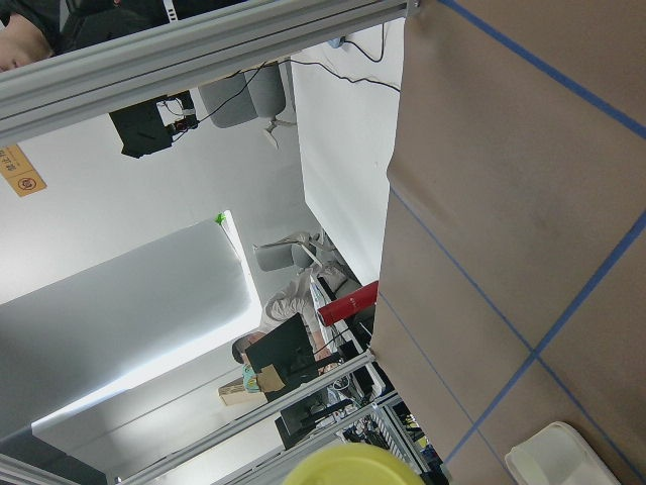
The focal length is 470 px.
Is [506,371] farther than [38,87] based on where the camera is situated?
Yes

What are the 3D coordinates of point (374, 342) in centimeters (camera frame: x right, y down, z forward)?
(16.1, 32.0, 148.0)

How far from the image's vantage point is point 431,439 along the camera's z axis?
53.51 inches

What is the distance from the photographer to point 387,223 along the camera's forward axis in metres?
1.009

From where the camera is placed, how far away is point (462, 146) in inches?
25.93

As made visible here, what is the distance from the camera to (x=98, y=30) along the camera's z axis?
1.027 metres

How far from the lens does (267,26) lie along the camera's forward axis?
524mm

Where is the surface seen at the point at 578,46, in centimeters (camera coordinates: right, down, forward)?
(23.9, -18.2, 43.7)

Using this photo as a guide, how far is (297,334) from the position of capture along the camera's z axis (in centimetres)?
234.0

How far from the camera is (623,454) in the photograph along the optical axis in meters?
0.617

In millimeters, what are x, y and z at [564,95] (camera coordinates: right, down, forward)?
(244, -148, 473)

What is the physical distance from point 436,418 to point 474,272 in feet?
2.112

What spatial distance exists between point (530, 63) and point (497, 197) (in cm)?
19.4

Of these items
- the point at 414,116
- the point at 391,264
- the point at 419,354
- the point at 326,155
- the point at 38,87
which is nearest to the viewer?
the point at 38,87

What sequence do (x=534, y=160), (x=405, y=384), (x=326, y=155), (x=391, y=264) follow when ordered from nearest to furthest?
(x=534, y=160), (x=391, y=264), (x=405, y=384), (x=326, y=155)

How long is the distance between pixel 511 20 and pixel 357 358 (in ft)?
3.970

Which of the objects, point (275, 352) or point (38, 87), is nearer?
point (38, 87)

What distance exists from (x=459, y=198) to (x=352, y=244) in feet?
2.949

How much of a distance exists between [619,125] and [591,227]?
0.123 m

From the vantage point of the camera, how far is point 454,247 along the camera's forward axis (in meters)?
0.794

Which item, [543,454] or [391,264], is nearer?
[543,454]

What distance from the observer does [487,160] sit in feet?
2.046

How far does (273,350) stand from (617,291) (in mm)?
1925
